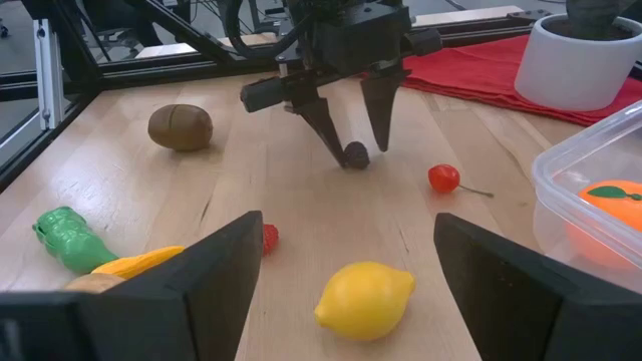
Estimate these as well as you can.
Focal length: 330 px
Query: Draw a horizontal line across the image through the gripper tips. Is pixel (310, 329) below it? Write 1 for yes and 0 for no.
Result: 1
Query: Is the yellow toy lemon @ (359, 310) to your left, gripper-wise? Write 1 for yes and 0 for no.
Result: 0
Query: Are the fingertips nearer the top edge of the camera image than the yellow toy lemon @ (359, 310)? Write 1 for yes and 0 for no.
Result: 1
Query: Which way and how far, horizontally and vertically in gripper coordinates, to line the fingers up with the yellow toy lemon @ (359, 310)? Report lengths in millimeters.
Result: right 11 mm and down 74 mm
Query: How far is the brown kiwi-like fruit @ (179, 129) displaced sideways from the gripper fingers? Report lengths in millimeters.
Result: left 159 mm
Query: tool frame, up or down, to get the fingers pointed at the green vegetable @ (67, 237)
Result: down
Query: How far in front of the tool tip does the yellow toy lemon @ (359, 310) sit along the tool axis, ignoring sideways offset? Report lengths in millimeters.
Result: approximately 45 mm
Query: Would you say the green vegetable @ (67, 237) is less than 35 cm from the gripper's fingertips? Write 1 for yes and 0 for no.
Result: 1
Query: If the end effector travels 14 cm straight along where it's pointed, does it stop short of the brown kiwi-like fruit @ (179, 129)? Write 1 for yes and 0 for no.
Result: 1
